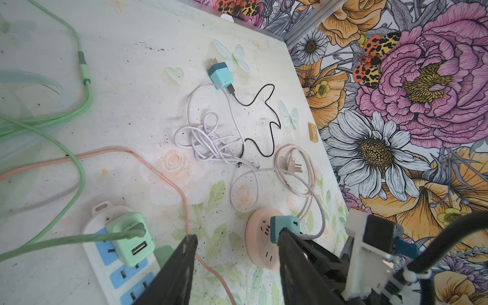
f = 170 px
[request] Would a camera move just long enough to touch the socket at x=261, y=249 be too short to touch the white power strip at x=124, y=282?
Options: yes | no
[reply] no
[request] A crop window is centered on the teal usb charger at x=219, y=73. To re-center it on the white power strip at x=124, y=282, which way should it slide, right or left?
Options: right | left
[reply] left
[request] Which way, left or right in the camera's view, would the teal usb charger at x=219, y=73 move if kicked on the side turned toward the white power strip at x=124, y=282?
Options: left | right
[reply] right
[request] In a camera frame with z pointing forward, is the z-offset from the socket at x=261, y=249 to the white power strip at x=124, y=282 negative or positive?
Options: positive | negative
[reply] negative
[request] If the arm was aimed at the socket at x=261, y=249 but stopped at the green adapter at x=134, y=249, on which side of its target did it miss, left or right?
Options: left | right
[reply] left
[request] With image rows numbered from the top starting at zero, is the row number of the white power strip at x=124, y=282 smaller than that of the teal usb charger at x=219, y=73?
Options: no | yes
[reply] no
